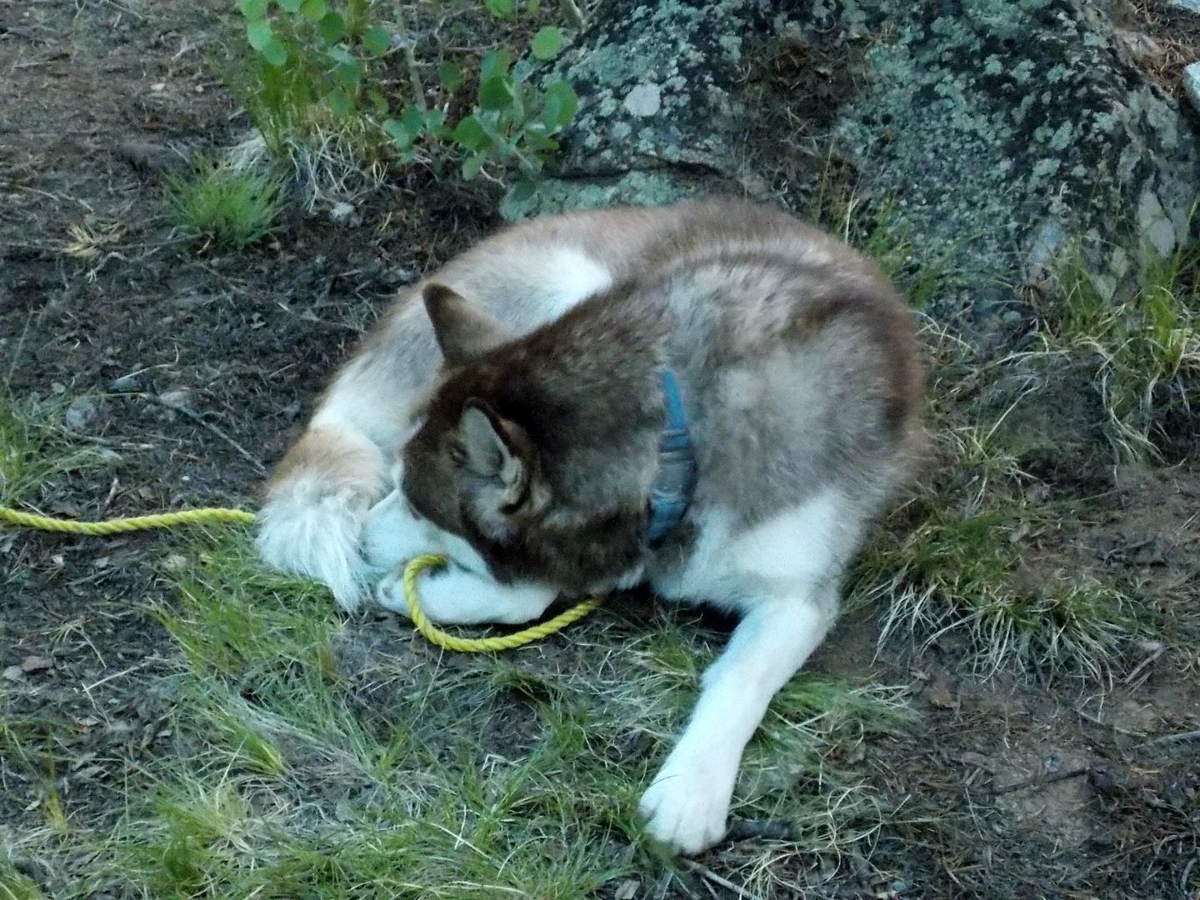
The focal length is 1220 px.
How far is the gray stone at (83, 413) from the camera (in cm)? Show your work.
Edges: (81, 395), (81, 430)
True span ~ 11.1 cm
Span in the image = 430 - 395 = 35 px
Depth = focal length * true span / span in the image = 1220 * 11.1 / 35 = 386.9 cm
